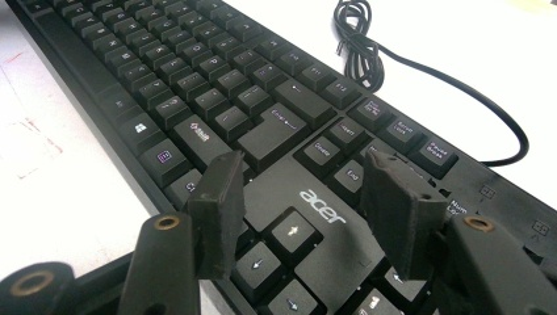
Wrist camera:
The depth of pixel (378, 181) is 9 cm.
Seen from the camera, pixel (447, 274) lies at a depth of 7 cm.
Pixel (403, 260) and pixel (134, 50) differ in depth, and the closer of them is pixel (403, 260).
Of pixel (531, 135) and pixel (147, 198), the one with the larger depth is pixel (531, 135).
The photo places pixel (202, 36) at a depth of 19 cm.
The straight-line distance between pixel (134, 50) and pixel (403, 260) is 20 cm.
